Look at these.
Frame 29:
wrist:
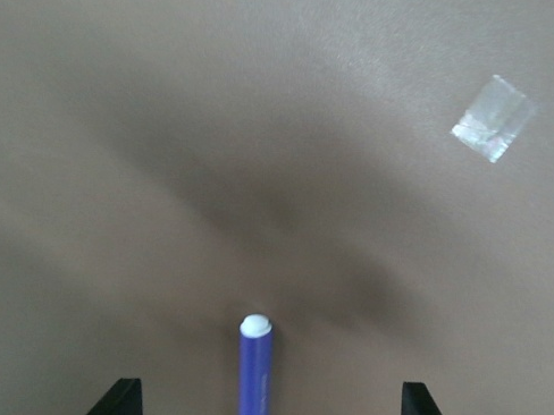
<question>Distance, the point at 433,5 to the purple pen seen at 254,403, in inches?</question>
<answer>8.0 inches</answer>
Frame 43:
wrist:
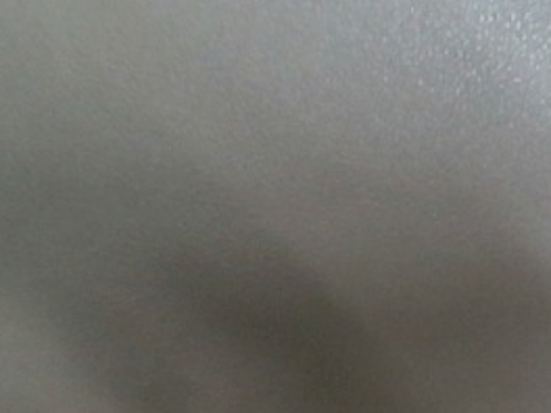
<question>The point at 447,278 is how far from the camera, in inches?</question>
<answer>5.7 inches</answer>
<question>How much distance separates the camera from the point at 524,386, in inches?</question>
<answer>5.6 inches</answer>
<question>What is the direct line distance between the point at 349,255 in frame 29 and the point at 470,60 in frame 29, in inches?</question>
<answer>3.9 inches</answer>
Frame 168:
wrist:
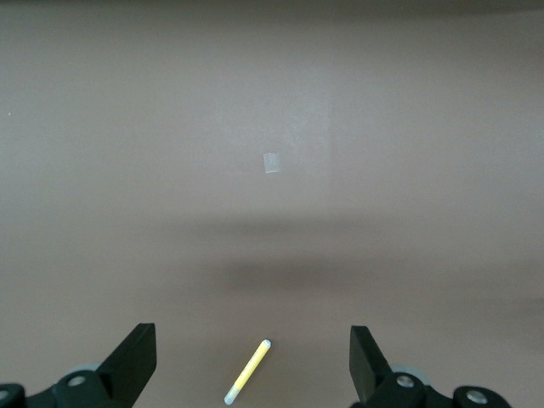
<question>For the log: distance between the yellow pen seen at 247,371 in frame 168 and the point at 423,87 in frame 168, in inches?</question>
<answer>21.2 inches</answer>
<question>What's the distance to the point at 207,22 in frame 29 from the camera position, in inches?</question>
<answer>7.5 inches</answer>
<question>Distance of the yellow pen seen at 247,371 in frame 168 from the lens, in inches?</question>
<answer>21.9 inches</answer>
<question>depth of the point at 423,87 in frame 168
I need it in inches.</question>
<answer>19.6 inches</answer>
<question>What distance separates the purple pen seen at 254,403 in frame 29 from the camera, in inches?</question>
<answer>8.8 inches</answer>
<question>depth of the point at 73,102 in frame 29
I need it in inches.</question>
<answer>8.2 inches</answer>
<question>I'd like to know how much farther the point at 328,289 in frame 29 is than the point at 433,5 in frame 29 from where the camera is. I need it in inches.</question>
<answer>1.4 inches</answer>
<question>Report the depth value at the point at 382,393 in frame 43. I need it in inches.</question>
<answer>5.9 inches</answer>
